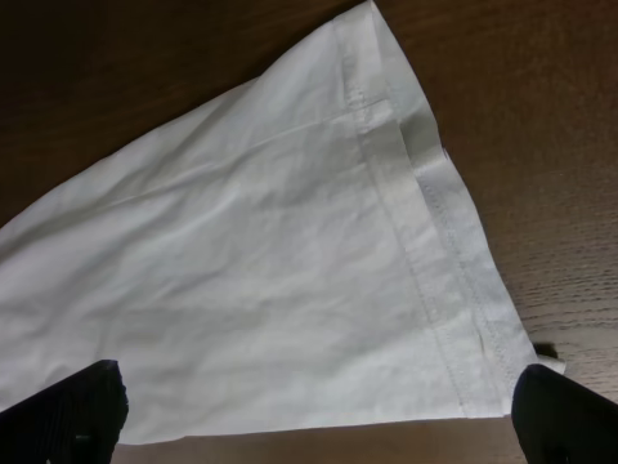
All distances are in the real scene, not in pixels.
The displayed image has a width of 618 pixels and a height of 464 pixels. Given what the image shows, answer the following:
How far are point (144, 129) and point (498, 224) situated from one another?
207mm

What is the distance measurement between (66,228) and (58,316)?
2.32 inches

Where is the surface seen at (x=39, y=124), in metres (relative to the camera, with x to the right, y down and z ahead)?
(-0.168, -0.067, 0.262)

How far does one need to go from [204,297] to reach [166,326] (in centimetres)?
3.5

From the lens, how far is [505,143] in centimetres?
20.7

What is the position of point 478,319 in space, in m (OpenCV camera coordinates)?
(0.094, 0.048, 0.228)

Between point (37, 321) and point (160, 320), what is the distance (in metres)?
0.09

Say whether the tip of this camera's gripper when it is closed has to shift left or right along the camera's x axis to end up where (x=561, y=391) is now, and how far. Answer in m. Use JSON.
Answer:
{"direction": "right", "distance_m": 0.046}

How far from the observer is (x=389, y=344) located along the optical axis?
241mm

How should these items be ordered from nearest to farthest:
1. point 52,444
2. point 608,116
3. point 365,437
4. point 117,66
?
point 52,444
point 608,116
point 117,66
point 365,437

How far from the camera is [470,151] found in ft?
0.69

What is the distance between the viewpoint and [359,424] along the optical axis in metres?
0.26

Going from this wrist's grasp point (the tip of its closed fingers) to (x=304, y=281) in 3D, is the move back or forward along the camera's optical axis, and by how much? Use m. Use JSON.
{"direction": "forward", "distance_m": 0.149}

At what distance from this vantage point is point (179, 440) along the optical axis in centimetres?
29.4

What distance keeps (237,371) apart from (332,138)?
0.15 metres

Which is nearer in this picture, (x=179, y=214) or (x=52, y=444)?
(x=52, y=444)

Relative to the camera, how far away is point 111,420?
0.09 m

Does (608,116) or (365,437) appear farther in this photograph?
(365,437)

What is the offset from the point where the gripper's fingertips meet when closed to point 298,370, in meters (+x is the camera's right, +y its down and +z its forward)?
(-0.009, 0.050, 0.161)

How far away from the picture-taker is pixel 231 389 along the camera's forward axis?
26.9 cm

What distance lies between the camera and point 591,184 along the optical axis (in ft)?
0.66

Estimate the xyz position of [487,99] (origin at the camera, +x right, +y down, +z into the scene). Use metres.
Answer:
(0.089, -0.066, 0.204)

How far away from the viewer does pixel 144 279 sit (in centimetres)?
26.6

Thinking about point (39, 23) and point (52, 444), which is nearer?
point (52, 444)

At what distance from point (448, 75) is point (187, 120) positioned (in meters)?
0.14

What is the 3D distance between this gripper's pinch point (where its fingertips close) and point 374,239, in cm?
14.1

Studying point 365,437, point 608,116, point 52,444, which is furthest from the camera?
point 365,437
